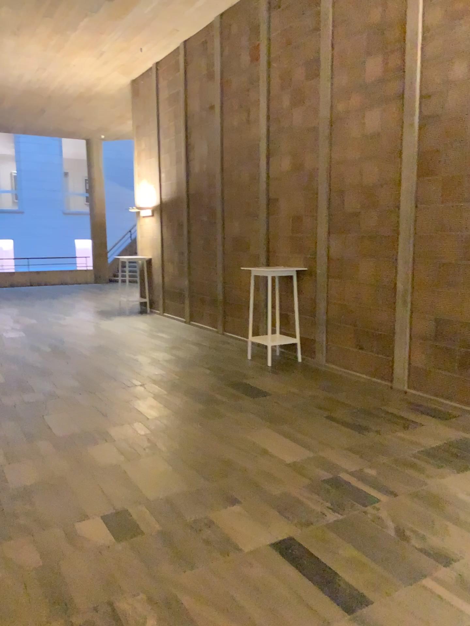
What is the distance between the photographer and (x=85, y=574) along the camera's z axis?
2.38 meters

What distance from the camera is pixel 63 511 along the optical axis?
115 inches

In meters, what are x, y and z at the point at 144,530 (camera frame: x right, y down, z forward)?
(-0.47, 1.18, 2.74)

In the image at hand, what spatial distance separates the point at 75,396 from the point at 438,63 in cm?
446

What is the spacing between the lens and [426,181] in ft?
15.4

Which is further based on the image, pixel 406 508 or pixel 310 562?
pixel 406 508

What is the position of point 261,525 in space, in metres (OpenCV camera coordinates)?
(0.15, 1.18, 2.79)

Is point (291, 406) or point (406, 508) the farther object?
point (291, 406)

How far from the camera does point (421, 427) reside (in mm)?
4188

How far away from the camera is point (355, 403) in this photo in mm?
4777

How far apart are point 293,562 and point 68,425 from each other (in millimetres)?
2404

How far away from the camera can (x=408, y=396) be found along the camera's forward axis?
16.2 feet

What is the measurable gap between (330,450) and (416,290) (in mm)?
1927

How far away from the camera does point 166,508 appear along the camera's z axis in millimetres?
2955

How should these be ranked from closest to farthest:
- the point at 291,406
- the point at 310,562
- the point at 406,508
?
the point at 310,562, the point at 406,508, the point at 291,406

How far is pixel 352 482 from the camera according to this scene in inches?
129

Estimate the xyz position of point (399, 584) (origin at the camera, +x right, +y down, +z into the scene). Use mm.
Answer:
(738, 1246, 2322)

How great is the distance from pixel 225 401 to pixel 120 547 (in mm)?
2320

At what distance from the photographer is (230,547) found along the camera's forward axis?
8.54 ft

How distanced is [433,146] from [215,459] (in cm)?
328

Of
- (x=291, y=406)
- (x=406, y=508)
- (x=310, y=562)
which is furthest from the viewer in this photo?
(x=291, y=406)

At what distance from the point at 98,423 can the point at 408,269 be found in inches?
123
